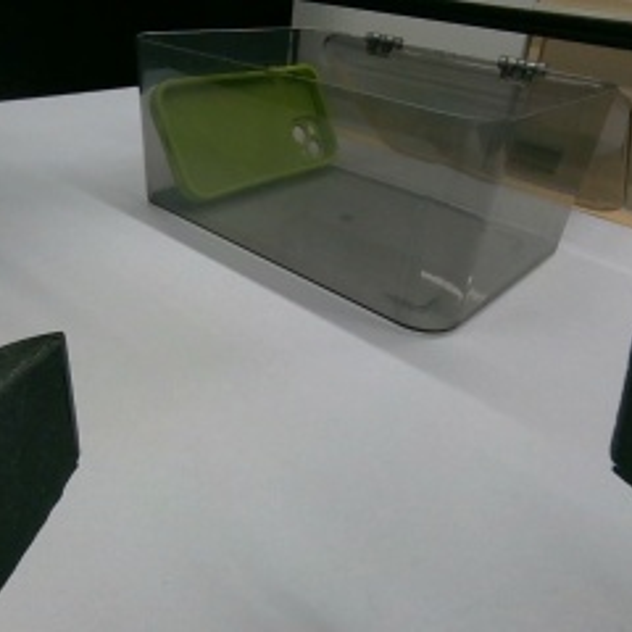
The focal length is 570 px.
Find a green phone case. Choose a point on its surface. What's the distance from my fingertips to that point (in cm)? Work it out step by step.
Where the fingertips would meet: at (339, 348), depth: about 11.2 cm
Green phone case: at (246, 127), depth: about 28.7 cm
Ahead = object depth - fingertip depth = 28.7 - 11.2 = 17.5 cm
Right of the fingertips: about -3.3 cm
Down from the fingertips: about -10.1 cm
Distance = sqrt(ahead^2 + right^2 + down^2) = sqrt(17.5^2 + (-3.3)^2 + (-10.1)^2) = 20.5 cm
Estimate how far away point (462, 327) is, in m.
0.273
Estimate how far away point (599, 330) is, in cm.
28.1
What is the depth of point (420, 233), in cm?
24.3
